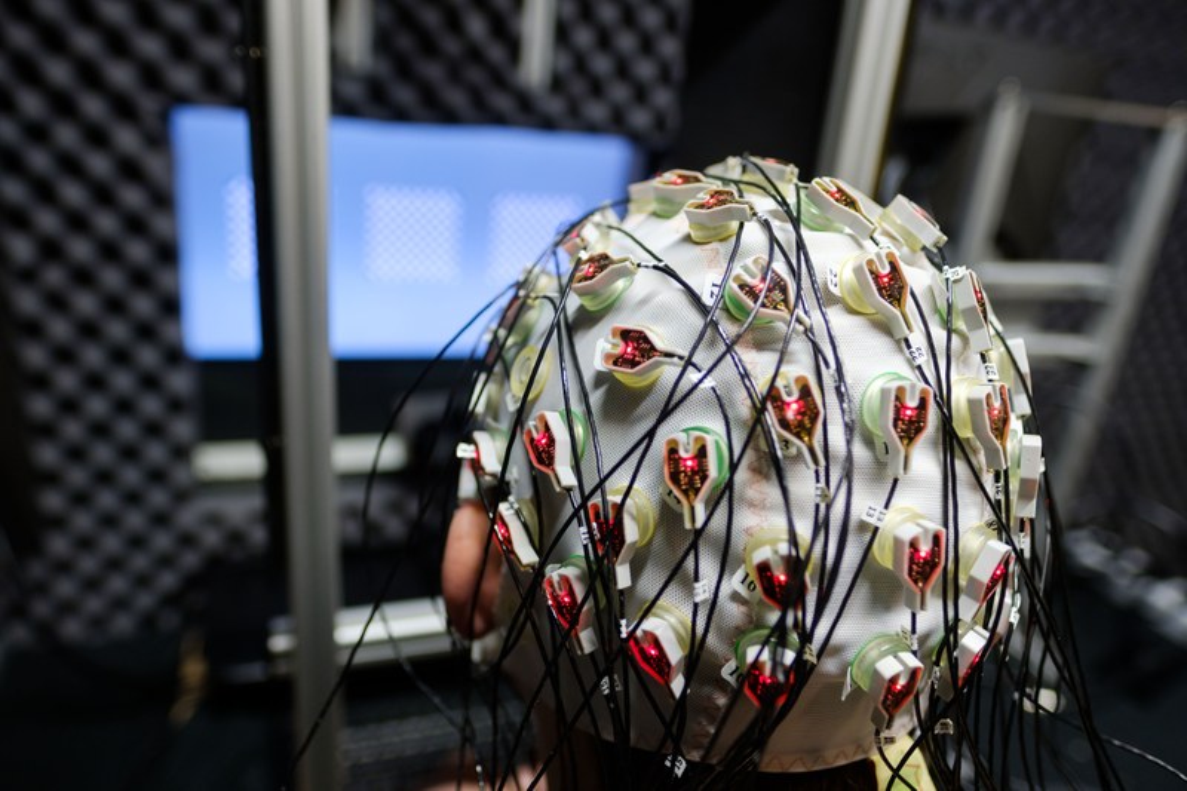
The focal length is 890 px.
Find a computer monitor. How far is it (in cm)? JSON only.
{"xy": [379, 244], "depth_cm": 98.8}
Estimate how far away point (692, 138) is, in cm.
75.2
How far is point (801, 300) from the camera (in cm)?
41.9
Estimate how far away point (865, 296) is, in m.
0.41
